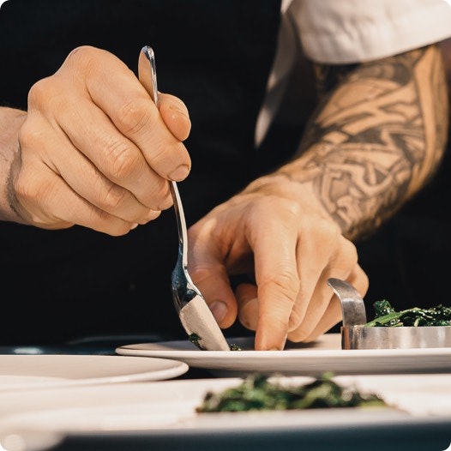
**Question:** The silver spoon at column 179, row 277, length end to end in m? Answer in JSON.
**Answer:** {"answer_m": 0.175}

**Question:** In this picture, how far from the camera is the silver spoon at column 179, row 277 in m? Answer in JSON.
**Answer:** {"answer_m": 0.701}

